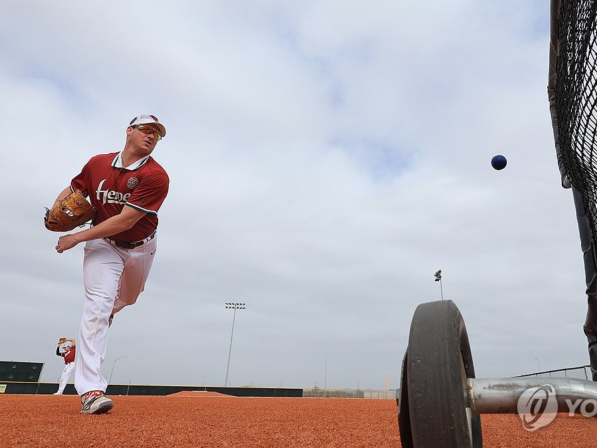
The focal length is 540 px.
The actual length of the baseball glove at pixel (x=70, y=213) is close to 0.3m.
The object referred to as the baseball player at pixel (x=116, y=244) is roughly 1.7m long.
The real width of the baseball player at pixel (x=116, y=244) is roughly 0.5m.
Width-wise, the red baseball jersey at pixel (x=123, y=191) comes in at 0.5m.
